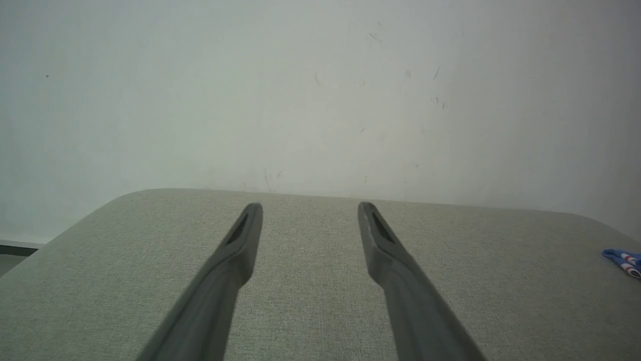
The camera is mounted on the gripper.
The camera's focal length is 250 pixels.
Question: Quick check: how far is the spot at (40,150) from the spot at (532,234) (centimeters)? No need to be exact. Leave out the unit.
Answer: 118

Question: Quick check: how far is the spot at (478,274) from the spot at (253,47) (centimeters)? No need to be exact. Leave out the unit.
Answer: 58

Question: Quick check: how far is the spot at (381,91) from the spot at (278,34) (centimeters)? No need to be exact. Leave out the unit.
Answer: 26

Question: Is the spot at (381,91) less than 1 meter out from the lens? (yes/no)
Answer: Yes.

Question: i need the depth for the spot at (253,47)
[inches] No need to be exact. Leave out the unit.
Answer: 21

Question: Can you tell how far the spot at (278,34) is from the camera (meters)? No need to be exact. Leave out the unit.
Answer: 0.53

